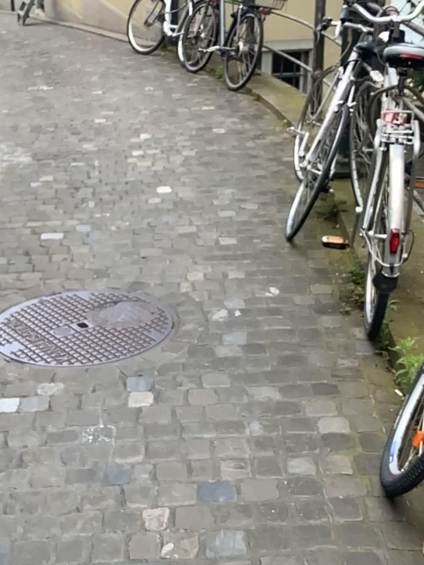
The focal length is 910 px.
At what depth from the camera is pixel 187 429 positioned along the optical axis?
2716 millimetres

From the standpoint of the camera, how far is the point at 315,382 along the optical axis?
2.97 metres

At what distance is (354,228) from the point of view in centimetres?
421

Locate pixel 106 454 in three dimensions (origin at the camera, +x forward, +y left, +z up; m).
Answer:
(2.59, 0.30, -0.48)

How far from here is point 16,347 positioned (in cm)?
323

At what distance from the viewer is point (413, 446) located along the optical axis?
93.1 inches

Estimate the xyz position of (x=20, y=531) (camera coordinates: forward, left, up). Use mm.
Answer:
(2275, 471, -612)

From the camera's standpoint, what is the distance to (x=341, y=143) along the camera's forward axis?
4.14 meters

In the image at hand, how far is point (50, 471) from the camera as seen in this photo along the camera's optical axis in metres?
2.51

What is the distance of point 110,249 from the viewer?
418 cm

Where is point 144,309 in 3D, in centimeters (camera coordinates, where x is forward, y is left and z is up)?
(354, 26, -10)

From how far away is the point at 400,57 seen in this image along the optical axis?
316cm

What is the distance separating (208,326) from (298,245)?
958mm
